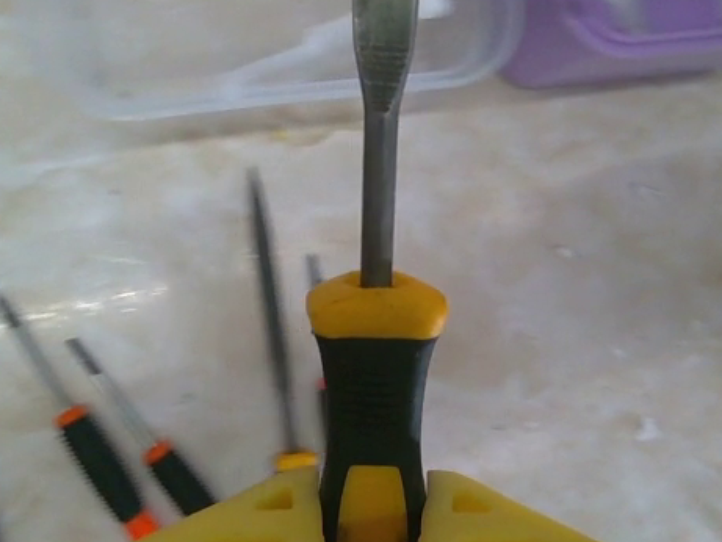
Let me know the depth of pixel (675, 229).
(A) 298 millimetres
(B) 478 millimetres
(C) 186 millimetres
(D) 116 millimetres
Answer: (A) 298 millimetres
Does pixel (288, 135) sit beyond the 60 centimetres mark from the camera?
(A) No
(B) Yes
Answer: (A) No
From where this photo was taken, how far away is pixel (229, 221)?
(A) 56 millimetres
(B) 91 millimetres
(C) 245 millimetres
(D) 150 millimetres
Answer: (C) 245 millimetres
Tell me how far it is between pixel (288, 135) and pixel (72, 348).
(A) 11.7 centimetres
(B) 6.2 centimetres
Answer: (A) 11.7 centimetres
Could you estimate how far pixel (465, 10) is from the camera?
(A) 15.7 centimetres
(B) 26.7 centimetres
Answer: (B) 26.7 centimetres
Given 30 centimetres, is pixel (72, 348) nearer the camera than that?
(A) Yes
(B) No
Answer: (A) Yes
